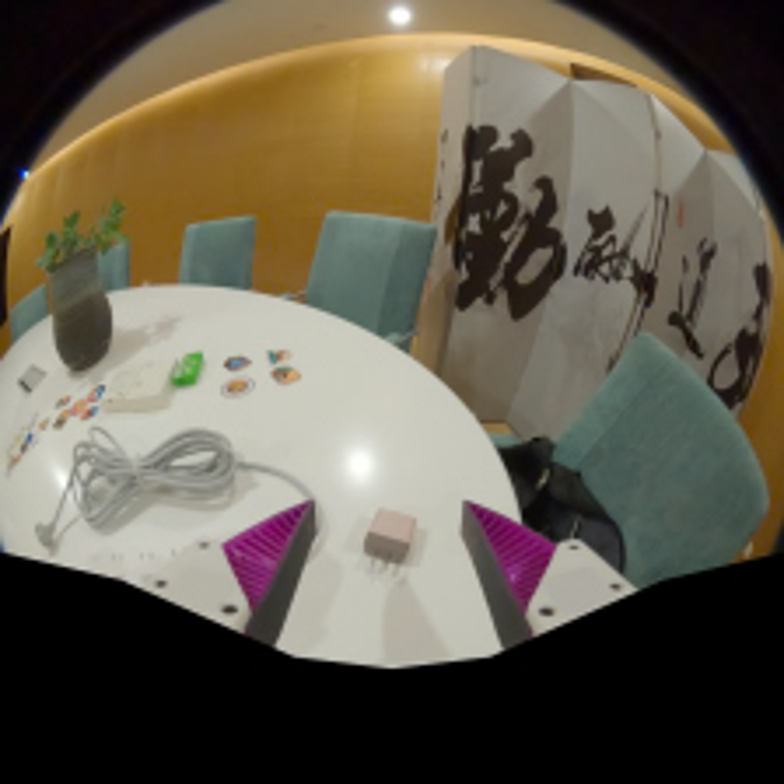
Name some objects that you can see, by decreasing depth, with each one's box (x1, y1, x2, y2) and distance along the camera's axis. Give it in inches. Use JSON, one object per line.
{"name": "teal chair", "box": [178, 217, 256, 290], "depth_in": 47.1}
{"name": "teal chair", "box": [284, 210, 438, 350], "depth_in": 39.5}
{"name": "round sticker", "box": [273, 368, 301, 385], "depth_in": 19.4}
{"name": "black bag", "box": [500, 438, 626, 574], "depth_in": 18.6}
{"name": "round sticker", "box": [220, 378, 256, 399], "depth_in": 17.9}
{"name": "green packet", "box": [172, 354, 203, 385], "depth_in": 17.4}
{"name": "beige power adapter", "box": [364, 508, 416, 564], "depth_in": 9.9}

